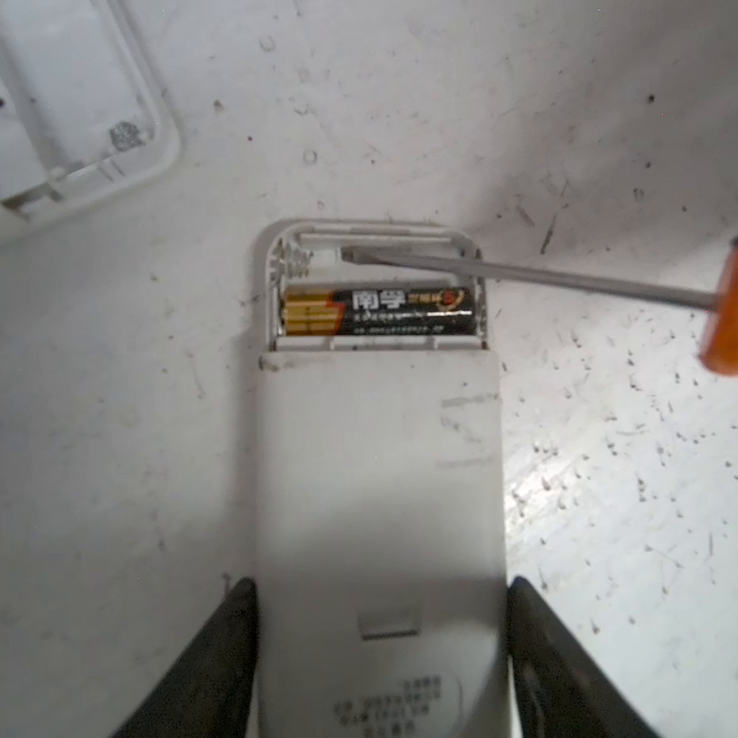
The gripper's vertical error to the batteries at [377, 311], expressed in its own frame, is 55 mm up.
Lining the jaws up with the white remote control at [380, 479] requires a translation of 1 mm to the right and 28 mm up.
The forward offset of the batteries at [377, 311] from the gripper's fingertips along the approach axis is 27 mm.
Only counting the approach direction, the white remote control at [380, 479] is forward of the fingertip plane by 5 mm.
